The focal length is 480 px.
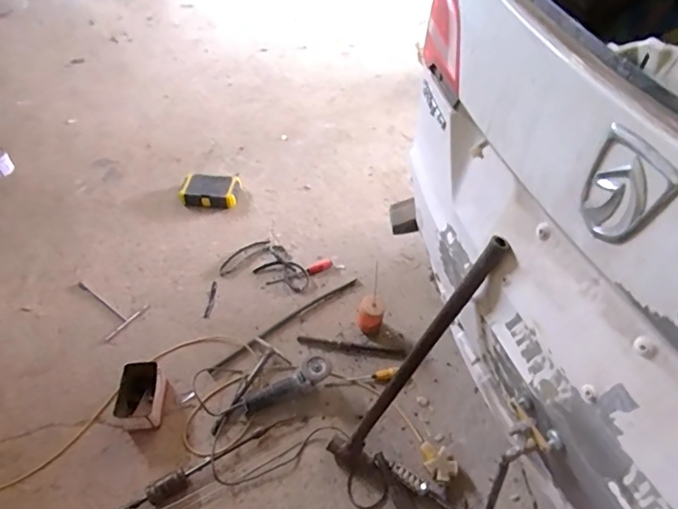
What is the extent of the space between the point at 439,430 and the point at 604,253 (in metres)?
1.038

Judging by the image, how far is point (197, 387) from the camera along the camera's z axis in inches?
60.05

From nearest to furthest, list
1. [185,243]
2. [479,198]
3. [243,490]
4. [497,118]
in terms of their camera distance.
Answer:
[497,118], [479,198], [243,490], [185,243]

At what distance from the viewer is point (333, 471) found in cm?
135.6

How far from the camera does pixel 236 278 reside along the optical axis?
1849 millimetres

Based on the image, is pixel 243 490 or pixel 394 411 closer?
pixel 243 490

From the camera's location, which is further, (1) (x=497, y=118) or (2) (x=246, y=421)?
(2) (x=246, y=421)

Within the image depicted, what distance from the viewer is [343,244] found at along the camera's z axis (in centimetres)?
198.6

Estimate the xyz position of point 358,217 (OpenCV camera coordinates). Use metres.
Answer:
(0.091, -0.174, 2.240)

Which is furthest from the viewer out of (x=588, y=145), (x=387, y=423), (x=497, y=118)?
(x=387, y=423)

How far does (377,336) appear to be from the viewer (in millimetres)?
1668

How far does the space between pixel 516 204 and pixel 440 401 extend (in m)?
0.903

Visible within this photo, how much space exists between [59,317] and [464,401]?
1.437 meters

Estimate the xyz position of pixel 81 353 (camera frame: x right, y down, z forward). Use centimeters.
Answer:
(-87.0, 33.6, 162.2)

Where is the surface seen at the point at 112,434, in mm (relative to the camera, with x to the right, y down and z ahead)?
(-678, 539, 1436)

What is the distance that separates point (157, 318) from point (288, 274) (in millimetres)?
497

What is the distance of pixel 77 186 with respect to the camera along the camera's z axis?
2217mm

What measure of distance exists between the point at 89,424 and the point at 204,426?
0.357 m

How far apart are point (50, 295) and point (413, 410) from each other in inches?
53.71

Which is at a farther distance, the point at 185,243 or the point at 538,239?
the point at 185,243

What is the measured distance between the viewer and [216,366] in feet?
5.169

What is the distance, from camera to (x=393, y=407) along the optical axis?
1.489 m

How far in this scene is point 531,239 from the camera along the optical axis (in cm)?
80.7
